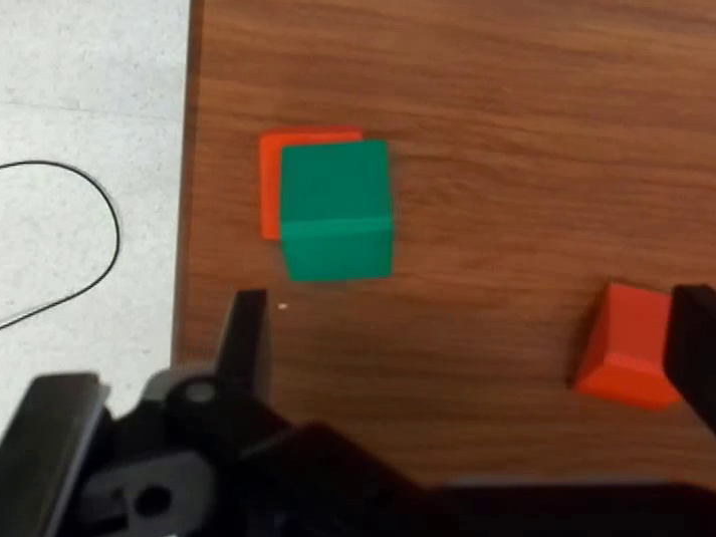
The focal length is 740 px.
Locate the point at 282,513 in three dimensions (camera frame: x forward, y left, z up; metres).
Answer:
(0.090, 0.009, -0.029)

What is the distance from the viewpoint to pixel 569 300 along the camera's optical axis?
0.791 ft

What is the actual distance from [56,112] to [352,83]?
893mm

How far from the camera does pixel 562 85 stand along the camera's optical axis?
223 millimetres

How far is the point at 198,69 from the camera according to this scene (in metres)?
0.23

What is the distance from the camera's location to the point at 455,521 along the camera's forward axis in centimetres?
7.9

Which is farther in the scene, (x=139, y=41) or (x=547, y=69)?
(x=139, y=41)

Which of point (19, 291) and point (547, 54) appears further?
point (19, 291)

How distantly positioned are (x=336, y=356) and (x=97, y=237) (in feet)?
2.87

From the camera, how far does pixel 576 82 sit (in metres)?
0.22

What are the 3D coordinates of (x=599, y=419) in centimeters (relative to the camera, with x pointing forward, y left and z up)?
(25.2, -8.1, -5.1)

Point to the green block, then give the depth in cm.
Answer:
(336, 207), 19.4 cm

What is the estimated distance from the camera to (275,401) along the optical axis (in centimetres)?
25.6

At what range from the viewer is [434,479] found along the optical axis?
0.858 feet

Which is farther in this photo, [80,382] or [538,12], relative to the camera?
[538,12]

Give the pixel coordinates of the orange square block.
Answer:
(271, 189)

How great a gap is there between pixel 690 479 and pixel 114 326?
0.94 meters

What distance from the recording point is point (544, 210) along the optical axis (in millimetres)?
234

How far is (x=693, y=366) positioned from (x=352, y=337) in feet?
0.39
